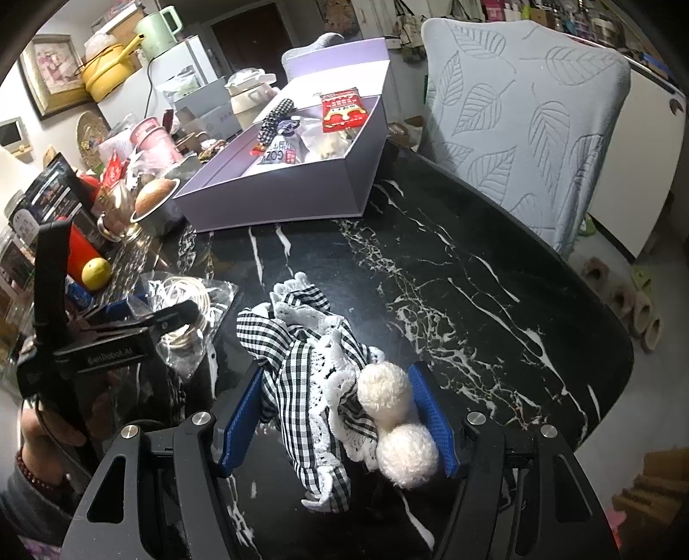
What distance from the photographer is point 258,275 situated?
21.7 cm

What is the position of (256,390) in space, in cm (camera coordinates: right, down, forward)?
(-3.2, 3.7, 9.3)

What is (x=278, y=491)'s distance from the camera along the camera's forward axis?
0.373ft

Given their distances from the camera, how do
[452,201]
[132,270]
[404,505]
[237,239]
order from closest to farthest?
1. [404,505]
2. [452,201]
3. [237,239]
4. [132,270]

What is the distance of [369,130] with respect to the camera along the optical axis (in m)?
0.236

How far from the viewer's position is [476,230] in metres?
0.184

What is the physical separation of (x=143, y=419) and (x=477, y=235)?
0.310m

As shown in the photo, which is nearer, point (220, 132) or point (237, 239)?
point (237, 239)

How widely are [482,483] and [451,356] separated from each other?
9.5 cm

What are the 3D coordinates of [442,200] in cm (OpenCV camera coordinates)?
(9.2, -8.3, 21.3)

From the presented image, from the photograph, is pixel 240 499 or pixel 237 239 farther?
pixel 237 239

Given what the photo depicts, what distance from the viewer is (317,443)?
0.078 metres

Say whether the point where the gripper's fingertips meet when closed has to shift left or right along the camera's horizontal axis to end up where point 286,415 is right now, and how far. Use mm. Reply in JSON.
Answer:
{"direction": "left", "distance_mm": 20}

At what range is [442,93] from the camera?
407 mm

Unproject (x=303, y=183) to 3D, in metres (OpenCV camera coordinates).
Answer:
(-0.030, -0.093, 0.209)

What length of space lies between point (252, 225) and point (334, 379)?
22.7 centimetres

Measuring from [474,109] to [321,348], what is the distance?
0.519 m

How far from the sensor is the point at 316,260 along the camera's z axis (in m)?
0.207

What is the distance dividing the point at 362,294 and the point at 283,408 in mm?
104

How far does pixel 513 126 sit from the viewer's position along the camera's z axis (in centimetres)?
30.6

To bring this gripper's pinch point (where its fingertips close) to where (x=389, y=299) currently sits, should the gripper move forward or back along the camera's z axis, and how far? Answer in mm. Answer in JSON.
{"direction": "forward", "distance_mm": 40}

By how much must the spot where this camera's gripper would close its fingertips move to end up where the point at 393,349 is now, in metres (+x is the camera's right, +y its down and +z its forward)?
(0.030, -0.005, 0.019)

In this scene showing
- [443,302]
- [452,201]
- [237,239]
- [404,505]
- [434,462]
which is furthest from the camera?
[237,239]

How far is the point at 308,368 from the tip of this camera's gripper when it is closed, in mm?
39

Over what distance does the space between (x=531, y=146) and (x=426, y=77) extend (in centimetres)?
192.7

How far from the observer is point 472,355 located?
5.22 inches

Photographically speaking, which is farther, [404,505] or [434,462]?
[404,505]
